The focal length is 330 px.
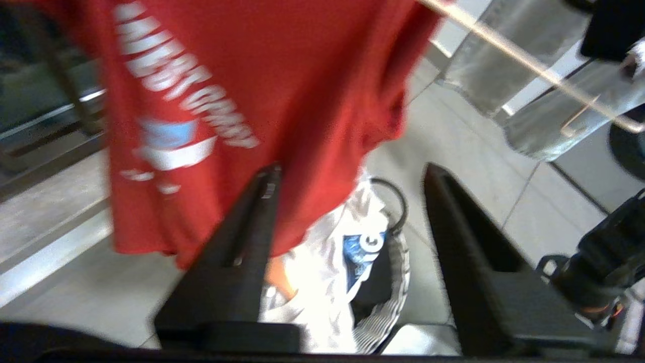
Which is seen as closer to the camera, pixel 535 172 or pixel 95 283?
pixel 95 283

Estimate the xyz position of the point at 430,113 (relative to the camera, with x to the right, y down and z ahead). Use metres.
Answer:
(0.551, -0.363, 1.631)

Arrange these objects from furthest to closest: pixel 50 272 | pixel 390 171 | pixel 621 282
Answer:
1. pixel 390 171
2. pixel 50 272
3. pixel 621 282

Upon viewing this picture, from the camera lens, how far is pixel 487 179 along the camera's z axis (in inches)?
59.27

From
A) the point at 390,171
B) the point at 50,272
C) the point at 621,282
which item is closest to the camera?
the point at 621,282

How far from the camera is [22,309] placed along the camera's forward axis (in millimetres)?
801

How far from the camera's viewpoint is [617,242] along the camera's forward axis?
19.81 inches

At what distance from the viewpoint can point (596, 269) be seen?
1.746 ft

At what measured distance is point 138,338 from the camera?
841mm

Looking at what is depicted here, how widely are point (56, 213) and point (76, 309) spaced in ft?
1.09

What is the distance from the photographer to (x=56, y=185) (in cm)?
68.2

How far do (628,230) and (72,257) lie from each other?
1.16 meters

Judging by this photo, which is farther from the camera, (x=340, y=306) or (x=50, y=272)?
(x=50, y=272)

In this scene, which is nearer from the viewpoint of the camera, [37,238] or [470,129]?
[37,238]

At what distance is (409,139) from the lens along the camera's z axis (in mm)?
1491

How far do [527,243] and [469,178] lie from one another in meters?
0.36

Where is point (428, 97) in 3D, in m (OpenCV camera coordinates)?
(0.567, -0.466, 1.701)

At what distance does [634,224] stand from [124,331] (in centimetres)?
109.6

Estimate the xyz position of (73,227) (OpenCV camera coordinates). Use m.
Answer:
(-0.510, 0.085, 0.668)

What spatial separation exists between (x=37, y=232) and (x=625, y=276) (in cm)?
104.3

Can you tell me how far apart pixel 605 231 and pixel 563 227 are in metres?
1.14

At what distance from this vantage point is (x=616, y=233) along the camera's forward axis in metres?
0.51

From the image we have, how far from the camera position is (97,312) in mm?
845
